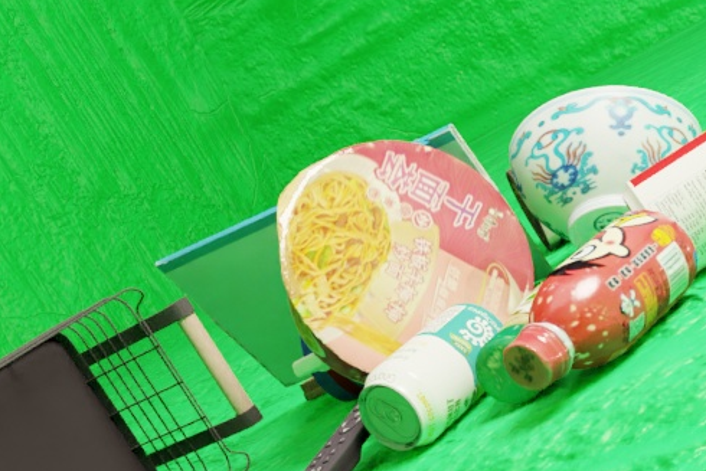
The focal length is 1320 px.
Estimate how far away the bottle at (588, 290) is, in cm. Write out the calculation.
Endpoints: (512, 379), (681, 225)
Real size ≈ 12.7 cm
Size in pixels = √((681 - 512)² + (379 - 225)²) = 229 px
Depth = focal length × real size / size in pixels = 1320 × 12.7 / 229 = 73.2 cm
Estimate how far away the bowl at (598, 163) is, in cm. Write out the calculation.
Endpoints: (524, 214), (678, 100)
Real size ≈ 13.9 cm
Size in pixels = √((678 - 524)² + (214 - 100)²) = 192 px
Depth = focal length × real size / size in pixels = 1320 × 13.9 / 192 = 95.6 cm
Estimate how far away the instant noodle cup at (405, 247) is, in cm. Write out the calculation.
Endpoints: (294, 316), (518, 218)
Real size ≈ 17.0 cm
Size in pixels = √((518 - 294)² + (316 - 218)²) = 244 px
Depth = focal length × real size / size in pixels = 1320 × 17.0 / 244 = 92.0 cm
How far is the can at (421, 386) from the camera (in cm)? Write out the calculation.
Endpoints: (370, 434), (501, 321)
Real size ≈ 10.5 cm
Size in pixels = √((501 - 370)² + (434 - 321)²) = 173 px
Depth = focal length × real size / size in pixels = 1320 × 10.5 / 173 = 80.1 cm
